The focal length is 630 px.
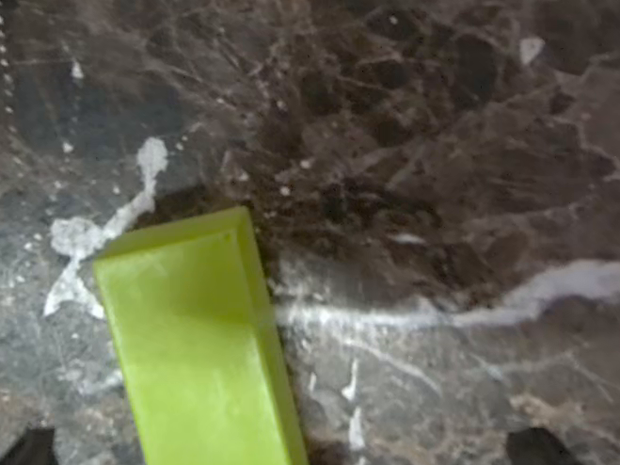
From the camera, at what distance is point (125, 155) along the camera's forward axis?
5.18 inches

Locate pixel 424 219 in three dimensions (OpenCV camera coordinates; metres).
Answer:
(0.023, -0.003, 0.132)

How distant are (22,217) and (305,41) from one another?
2.83 inches

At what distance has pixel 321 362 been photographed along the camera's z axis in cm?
14.6

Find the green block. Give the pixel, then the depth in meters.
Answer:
[200, 372], 0.131 meters

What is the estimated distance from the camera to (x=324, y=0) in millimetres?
118

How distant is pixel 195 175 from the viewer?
0.434 ft

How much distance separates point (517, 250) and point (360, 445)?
54 millimetres

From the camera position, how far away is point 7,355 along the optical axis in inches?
5.89

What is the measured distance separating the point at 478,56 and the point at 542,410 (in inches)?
2.82

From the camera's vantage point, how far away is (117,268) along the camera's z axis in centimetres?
12.4

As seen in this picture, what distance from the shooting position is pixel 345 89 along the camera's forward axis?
0.407 feet

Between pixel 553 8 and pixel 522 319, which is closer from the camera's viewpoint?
pixel 553 8

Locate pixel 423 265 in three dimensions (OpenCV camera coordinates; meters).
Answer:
(0.023, 0.005, 0.136)

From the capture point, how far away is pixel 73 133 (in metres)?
0.131

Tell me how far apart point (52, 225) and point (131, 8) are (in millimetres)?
48
